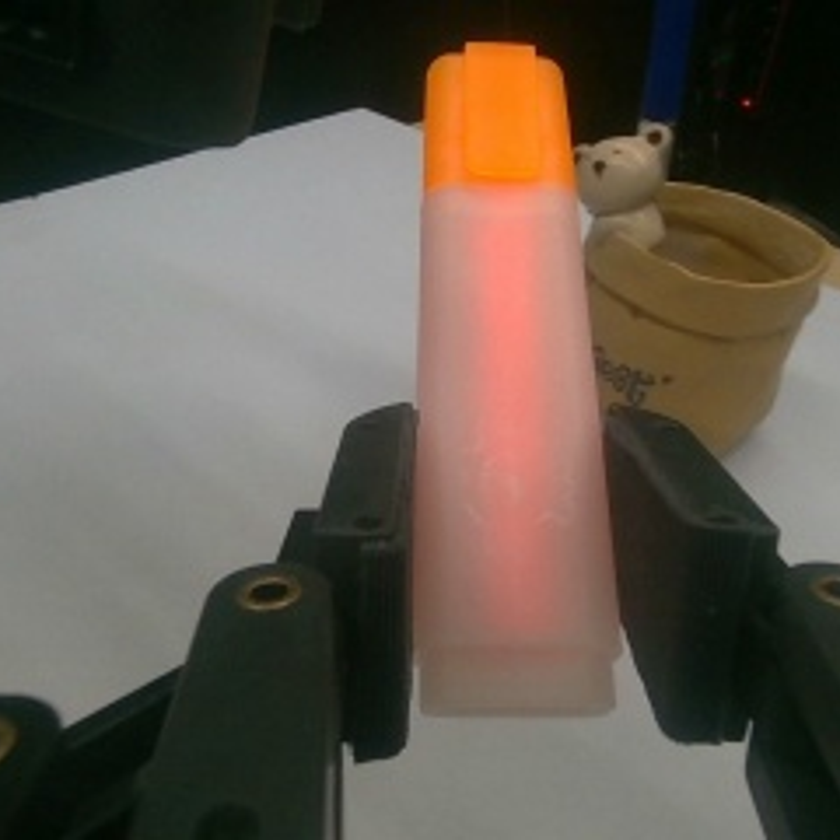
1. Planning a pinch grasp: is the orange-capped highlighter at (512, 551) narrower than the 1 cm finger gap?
no
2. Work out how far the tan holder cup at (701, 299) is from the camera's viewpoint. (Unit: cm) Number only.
22.8
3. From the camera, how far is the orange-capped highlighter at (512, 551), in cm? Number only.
8.4
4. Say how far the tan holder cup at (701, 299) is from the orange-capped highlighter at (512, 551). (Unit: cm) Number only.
16.9
